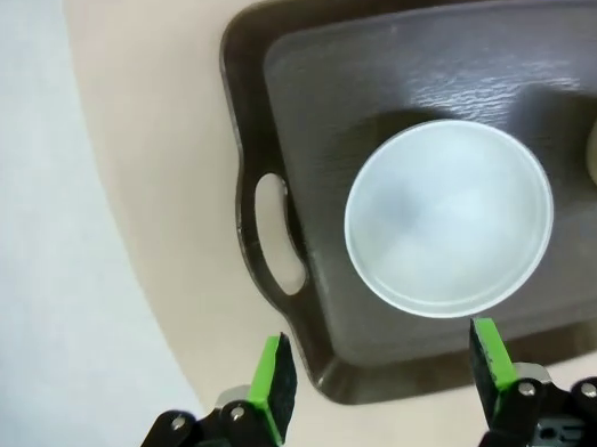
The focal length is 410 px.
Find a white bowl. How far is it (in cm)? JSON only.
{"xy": [450, 205], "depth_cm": 27.3}
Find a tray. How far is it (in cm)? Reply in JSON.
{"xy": [526, 51], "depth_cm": 25.7}
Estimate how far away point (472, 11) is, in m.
0.246
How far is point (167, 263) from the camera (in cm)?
28.1
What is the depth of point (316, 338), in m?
0.306
